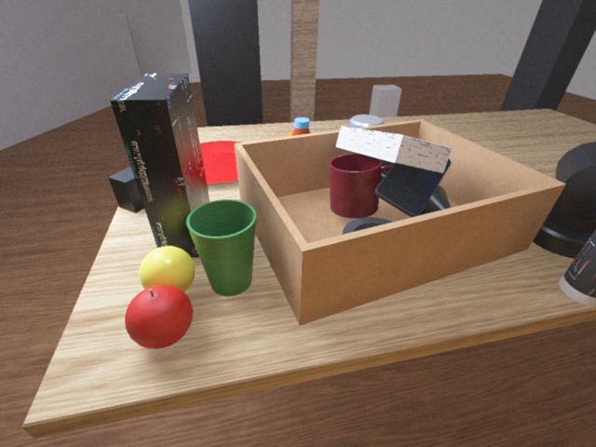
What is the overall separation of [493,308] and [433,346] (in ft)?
0.346

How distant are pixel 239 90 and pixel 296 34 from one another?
57.8 centimetres

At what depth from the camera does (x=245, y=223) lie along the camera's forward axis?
1.363 feet

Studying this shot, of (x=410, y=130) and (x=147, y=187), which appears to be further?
(x=410, y=130)

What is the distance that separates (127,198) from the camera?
1.828ft

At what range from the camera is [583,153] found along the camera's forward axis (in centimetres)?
47.0

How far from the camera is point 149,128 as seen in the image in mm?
358

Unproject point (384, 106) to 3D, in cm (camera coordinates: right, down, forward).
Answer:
(63.8, -86.6, 232.5)

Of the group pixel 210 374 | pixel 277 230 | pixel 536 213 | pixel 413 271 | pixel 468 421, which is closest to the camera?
pixel 210 374

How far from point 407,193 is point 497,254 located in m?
0.166

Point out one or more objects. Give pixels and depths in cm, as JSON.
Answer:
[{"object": "box", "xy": [164, 154], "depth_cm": 37.7}, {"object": "cup", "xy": [224, 251], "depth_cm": 36.0}, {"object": "phone", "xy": [409, 187], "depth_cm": 49.0}, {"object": "mug", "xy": [355, 185], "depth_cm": 49.4}]

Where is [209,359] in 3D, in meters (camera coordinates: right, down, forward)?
(-0.098, 0.150, 0.345)

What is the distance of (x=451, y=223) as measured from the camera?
1.260ft

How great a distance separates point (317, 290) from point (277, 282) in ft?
0.322

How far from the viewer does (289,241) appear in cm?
34.9

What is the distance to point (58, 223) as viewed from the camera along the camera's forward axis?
1644 millimetres

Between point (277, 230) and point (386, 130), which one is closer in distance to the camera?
point (277, 230)

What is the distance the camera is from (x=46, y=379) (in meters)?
0.324
